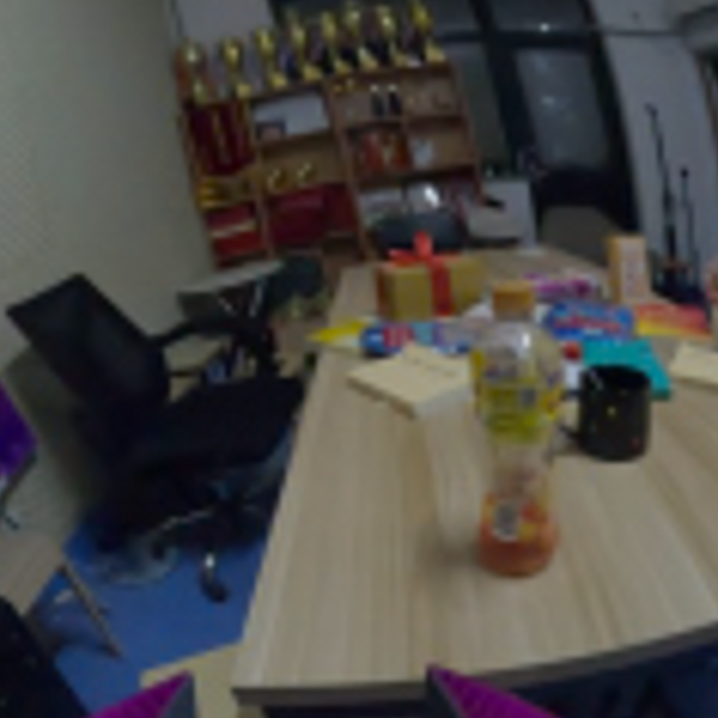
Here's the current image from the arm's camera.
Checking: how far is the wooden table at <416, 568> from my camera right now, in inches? 16 in
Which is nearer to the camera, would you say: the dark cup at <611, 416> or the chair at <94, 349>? the dark cup
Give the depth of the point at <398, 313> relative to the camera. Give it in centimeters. 104 cm
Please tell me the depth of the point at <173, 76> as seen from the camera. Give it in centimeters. 252 cm
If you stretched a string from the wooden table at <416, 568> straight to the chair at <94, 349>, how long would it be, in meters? 1.26 m
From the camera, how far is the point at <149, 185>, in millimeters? 2207 mm
